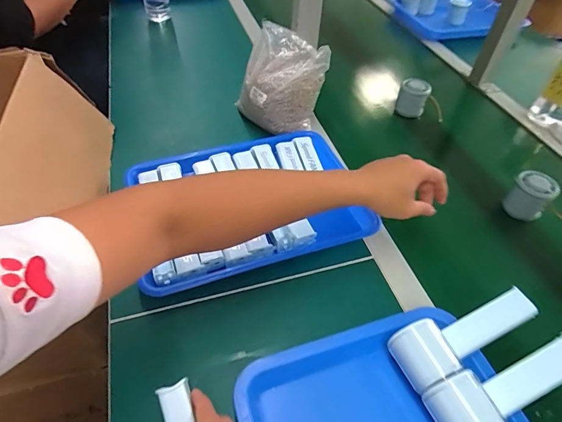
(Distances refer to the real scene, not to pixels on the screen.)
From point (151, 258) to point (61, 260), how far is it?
0.313ft

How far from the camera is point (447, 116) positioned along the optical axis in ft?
3.261

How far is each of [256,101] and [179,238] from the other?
37.9cm

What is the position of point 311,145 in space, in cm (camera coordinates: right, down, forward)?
(5.3, -11.3, 66.0)

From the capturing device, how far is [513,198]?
1.949 feet

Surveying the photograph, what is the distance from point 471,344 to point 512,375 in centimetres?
4.3

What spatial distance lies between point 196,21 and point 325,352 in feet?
3.580

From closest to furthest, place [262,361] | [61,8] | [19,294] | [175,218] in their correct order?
[19,294] → [175,218] → [262,361] → [61,8]

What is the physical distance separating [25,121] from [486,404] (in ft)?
2.343

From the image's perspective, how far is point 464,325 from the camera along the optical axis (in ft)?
1.326

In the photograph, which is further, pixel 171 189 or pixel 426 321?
pixel 426 321

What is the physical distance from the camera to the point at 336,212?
534 mm

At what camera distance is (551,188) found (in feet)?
1.855

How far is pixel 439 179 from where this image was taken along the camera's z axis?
48.9 cm

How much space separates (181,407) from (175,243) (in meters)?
0.146

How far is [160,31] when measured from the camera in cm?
102.1

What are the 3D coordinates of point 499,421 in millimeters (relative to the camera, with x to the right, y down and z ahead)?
(195, 188, 341)

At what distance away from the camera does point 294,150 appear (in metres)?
0.647

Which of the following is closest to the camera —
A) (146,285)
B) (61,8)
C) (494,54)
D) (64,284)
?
(64,284)

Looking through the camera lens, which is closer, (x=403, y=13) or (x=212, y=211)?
(x=212, y=211)

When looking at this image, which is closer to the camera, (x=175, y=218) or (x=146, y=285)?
(x=175, y=218)

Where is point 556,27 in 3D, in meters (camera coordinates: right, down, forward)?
(1.176, -0.781, 1.628)

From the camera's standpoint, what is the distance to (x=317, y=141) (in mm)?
698
